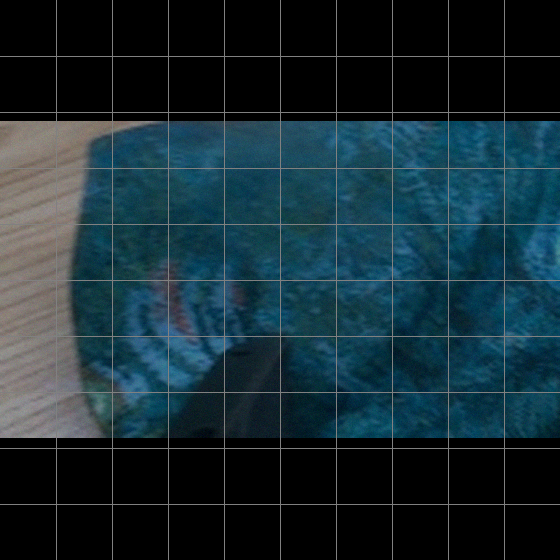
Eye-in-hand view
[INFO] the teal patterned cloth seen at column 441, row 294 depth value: 10 cm
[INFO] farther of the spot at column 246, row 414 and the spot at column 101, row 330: The spot at column 101, row 330
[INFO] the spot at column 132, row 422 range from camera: 9 cm
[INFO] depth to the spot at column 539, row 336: 10 cm
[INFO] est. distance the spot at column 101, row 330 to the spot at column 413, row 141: 6 cm
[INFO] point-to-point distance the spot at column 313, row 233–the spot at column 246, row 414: 3 cm
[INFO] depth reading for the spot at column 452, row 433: 9 cm
